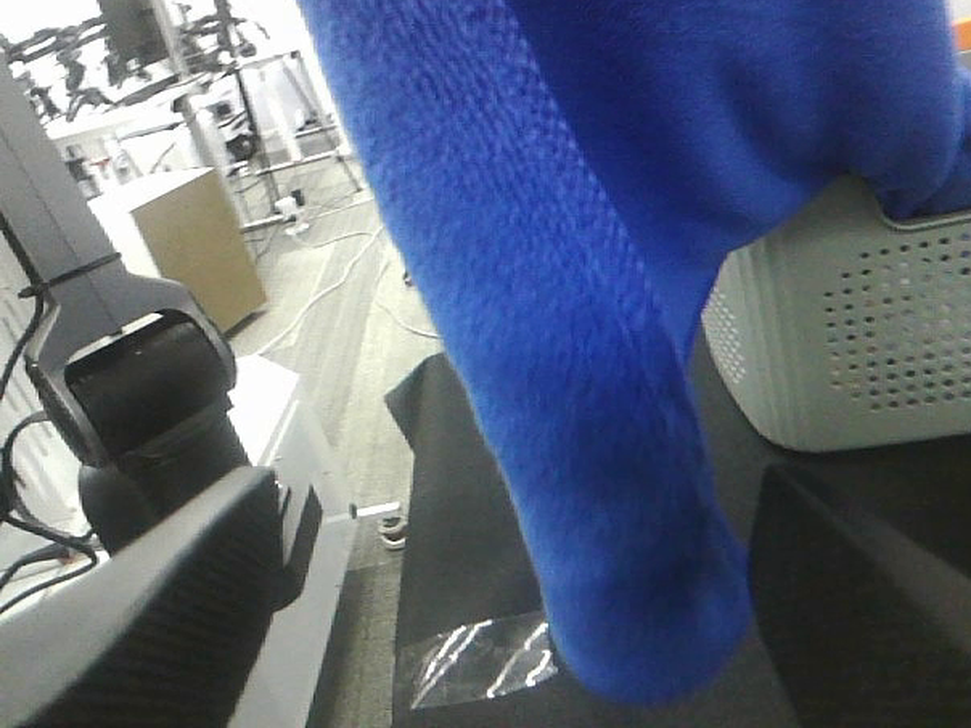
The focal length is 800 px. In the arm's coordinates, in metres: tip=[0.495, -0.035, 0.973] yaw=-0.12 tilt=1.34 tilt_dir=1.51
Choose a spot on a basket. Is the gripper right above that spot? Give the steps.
Basket: pixel (901, 328)
Where the gripper would land: below the image
Error right in the image ≈ 0.144 m
Error up in the image ≈ 0.215 m
Image right, in the arm's axes = (cos(yaw), sin(yaw)) = (cos(-0.12), sin(-0.12)) = (0.993, -0.120)
Image up, in the arm's axes = (-sin(yaw), cos(yaw)) = (0.120, 0.993)
Move = error right × image right + error up × image up = 0.144 × (0.993, -0.120) + 0.215 × (0.120, 0.993) = (0.169, 0.196) m
Goal = tip + move = (0.495, -0.035) + (0.169, 0.196) = (0.664, 0.161) m
Distance to move = √(0.169² + 0.196²) = 0.259 m
Lined up (within 0.02 m)? 0.259 ≥ 0.02, so no
